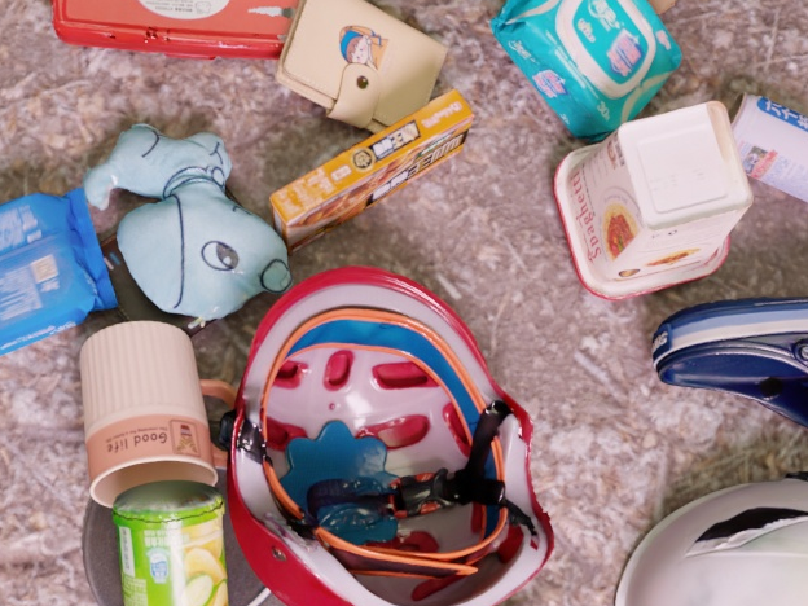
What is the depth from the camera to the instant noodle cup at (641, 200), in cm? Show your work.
Edges: (563, 230), (747, 177)
Actual size across the line of sight ≈ 13.3 cm
Apparent size = sqrt((747 - 563)^2 + (230 - 177)^2) = 191 px
Focal length ≈ 1190 px
Distance from the camera = focal length * actual size / apparent size = 1190 * 13.3 / 191 = 82.9 cm
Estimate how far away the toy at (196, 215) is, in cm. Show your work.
Edges: (129, 128), (239, 309)
Actual size across the line of sight ≈ 14.9 cm
Apparent size = sqrt((239 - 129)^2 + (309 - 128)^2) = 212 px
Distance from the camera = focal length * actual size / apparent size = 1190 * 14.9 / 212 = 83.6 cm
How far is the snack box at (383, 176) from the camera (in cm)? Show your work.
Edges: (275, 226), (472, 111)
Actual size across the line of sight ≈ 16.3 cm
Apparent size = sqrt((472 - 275)^2 + (226 - 111)^2) = 228 px
Distance from the camera = focal length * actual size / apparent size = 1190 * 16.3 / 228 = 85.1 cm
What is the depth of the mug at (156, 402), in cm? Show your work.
Edges: (112, 325), (112, 506)
Actual size across the line of sight ≈ 12.4 cm
Apparent size = 506 - 325 = 181 px
Distance from the camera = focal length * actual size / apparent size = 1190 * 12.4 / 181 = 81.5 cm
